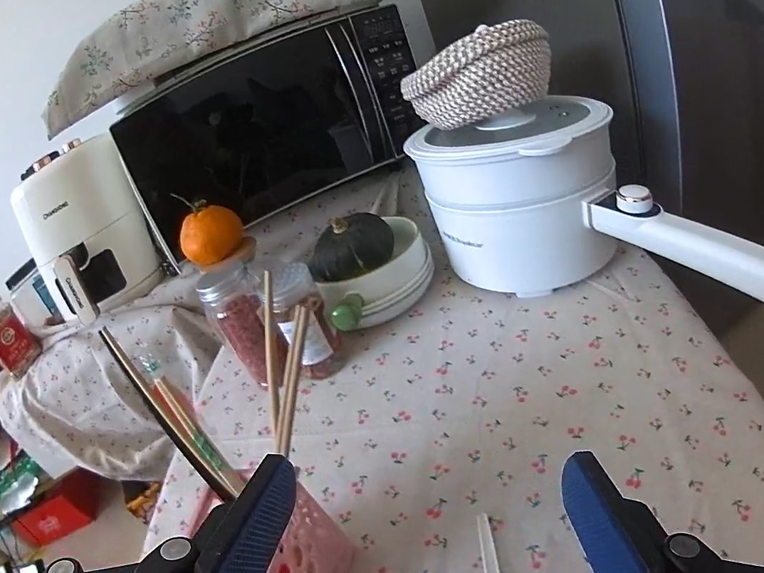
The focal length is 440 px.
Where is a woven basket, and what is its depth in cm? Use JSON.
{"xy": [493, 70], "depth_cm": 35.9}
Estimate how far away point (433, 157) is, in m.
0.40
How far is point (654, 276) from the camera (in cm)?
44.7
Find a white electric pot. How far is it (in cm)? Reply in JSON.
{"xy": [528, 205], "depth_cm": 39.7}
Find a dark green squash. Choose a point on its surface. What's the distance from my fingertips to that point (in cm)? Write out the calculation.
Where the fingertips would meet: pixel (434, 465), depth ≈ 12.9 cm
Dark green squash: pixel (354, 243), depth ≈ 48.2 cm
Ahead = object depth − fingertip depth = 48.2 − 12.9 = 35.3 cm
Right of the fingertips ≈ -8.7 cm
Down from the fingertips ≈ -15.1 cm
Straight-line distance = √(ahead² + right² + down²) = √(35.3² + (-8.7)² + (-15.1)²) = 39.4 cm
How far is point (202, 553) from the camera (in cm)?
7.1
